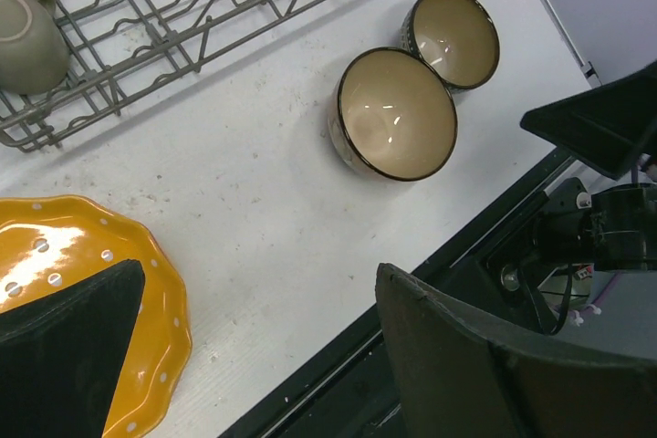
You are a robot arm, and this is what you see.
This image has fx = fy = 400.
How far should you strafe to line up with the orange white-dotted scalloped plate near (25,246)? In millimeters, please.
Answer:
169 mm to the left
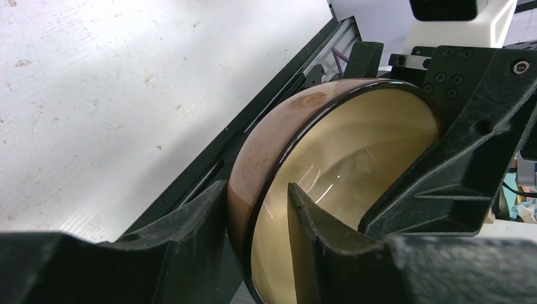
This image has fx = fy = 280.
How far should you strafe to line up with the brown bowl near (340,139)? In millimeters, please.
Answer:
48 mm to the right
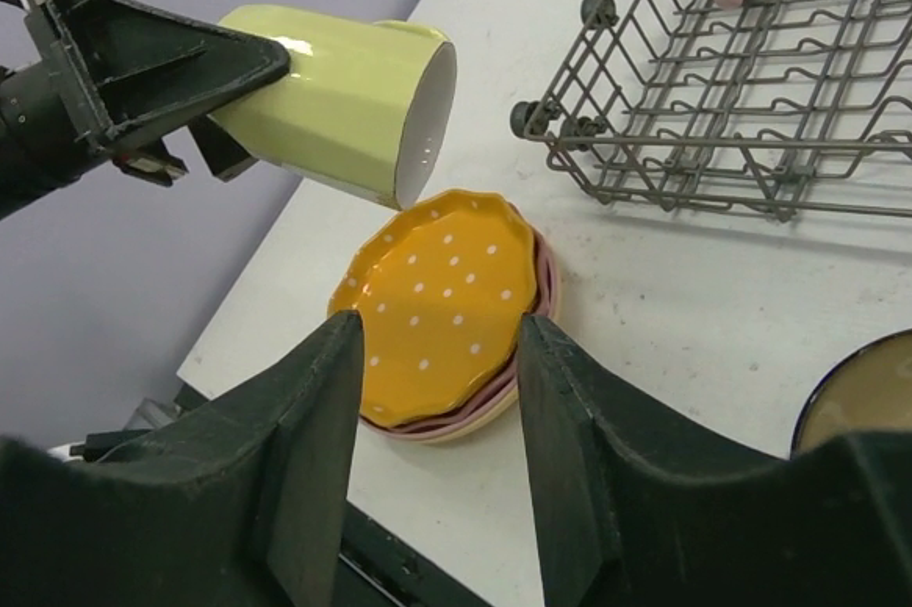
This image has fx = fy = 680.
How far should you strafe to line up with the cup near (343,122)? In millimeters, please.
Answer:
44 mm to the left
